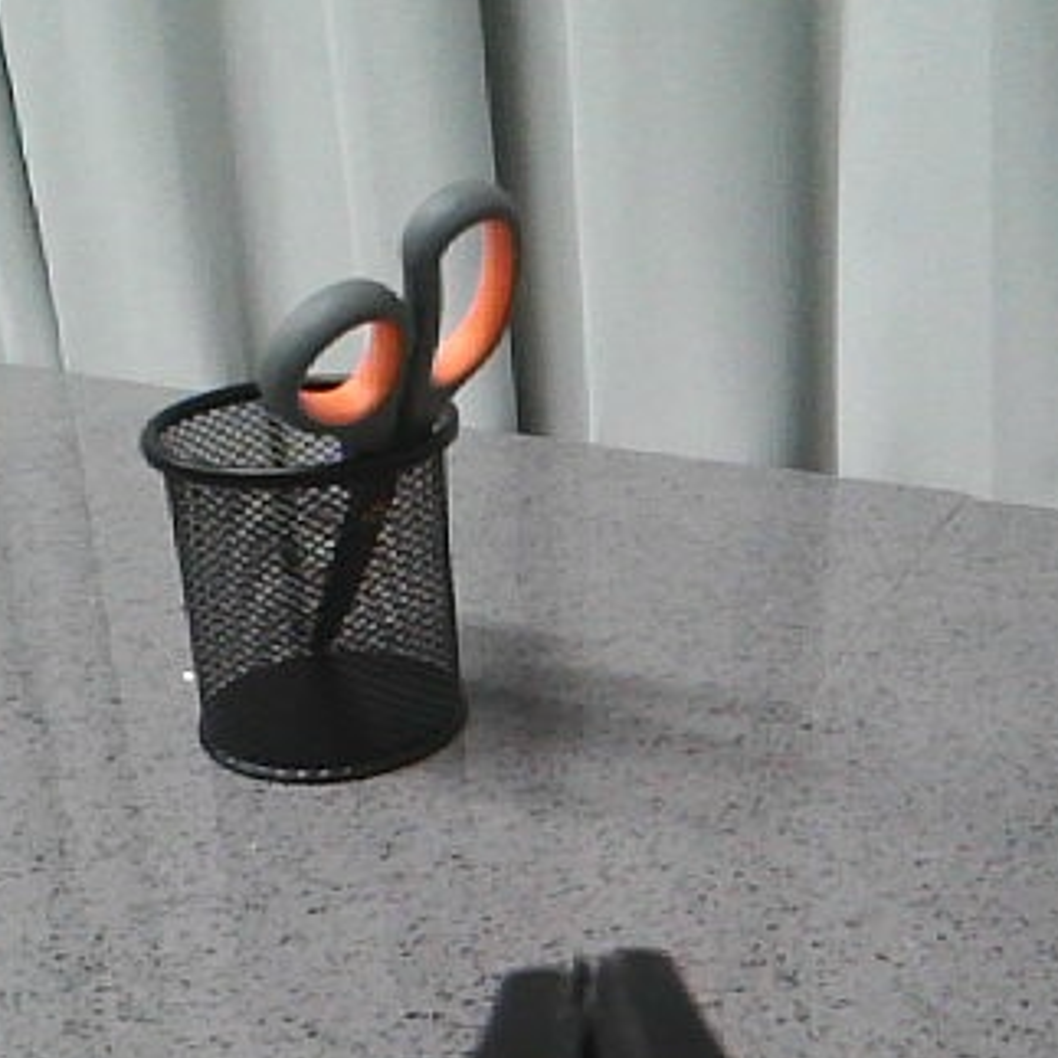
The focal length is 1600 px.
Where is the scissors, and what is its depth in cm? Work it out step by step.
Position in the image: (391, 401)
Opposite edges: (318, 429), (499, 188)
Span in the image = √((499 − 318)² + (429 − 188)²) = 301 px
True span ≈ 7.4 cm
Distance from the camera = focal length × true span ÷ span in the image = 1600 × 7.4 ÷ 301 = 39.3 cm
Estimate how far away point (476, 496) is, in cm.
66.6
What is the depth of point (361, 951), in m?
0.39
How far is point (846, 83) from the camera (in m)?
0.62
